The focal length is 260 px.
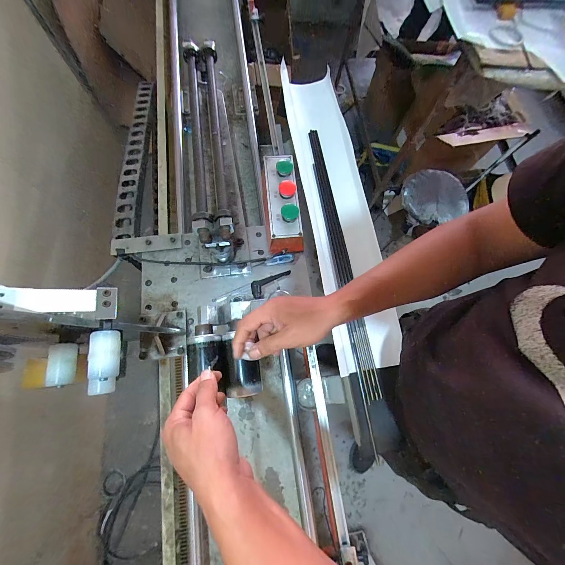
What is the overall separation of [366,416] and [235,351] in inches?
14.17

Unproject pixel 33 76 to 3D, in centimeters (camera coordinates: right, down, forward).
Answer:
(-98.6, -81.3, 103.9)

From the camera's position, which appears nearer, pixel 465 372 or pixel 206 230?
pixel 465 372

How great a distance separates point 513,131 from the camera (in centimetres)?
119.7

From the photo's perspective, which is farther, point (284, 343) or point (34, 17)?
point (34, 17)

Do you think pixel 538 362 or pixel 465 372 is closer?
pixel 538 362

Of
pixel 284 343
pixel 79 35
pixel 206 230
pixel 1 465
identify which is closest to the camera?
pixel 284 343

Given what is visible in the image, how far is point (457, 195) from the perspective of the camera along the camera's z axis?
43.12 inches

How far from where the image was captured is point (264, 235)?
66.2cm

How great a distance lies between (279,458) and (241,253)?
482 mm

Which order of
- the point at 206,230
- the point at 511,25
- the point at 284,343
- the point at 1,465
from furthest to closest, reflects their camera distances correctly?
the point at 1,465, the point at 511,25, the point at 206,230, the point at 284,343

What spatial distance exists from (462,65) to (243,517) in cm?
117.1

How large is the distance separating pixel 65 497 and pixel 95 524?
167 mm

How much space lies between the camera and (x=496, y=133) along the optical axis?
4.026 feet

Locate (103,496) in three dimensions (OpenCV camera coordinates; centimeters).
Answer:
(-72.4, 87.0, 106.5)

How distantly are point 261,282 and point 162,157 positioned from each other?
0.594 metres

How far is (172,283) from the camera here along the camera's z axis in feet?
2.035

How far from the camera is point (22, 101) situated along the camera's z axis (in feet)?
3.272

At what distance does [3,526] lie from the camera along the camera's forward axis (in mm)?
839

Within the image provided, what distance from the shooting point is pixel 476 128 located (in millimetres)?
1255

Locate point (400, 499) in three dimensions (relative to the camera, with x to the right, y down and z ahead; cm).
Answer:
(50.4, 92.6, 112.2)

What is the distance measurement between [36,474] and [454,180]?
6.505 feet

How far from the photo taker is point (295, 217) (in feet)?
1.856
